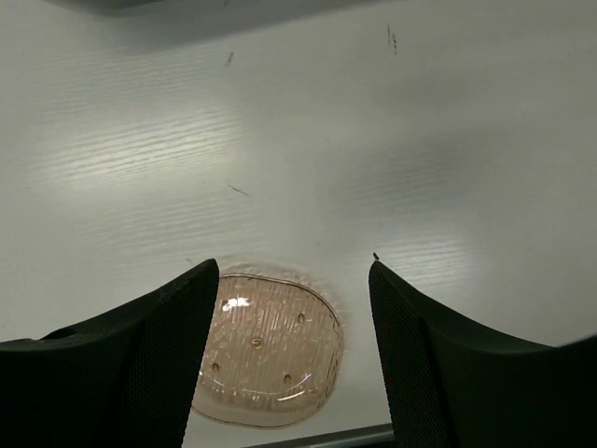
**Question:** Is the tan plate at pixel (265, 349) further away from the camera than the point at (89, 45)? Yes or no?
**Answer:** Yes.

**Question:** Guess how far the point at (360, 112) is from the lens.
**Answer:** 27.5 centimeters.

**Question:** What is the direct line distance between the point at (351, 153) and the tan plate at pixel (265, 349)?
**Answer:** 18.4 centimeters.

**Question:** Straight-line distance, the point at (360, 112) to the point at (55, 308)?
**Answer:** 30.0 centimeters.

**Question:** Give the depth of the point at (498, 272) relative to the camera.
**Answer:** 31.0 centimeters.

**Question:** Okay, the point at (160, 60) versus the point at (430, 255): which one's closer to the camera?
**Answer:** The point at (160, 60).

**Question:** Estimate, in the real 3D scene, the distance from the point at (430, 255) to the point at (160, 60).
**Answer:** 25.7 centimeters.

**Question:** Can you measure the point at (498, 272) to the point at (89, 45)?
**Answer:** 36.5 centimeters.

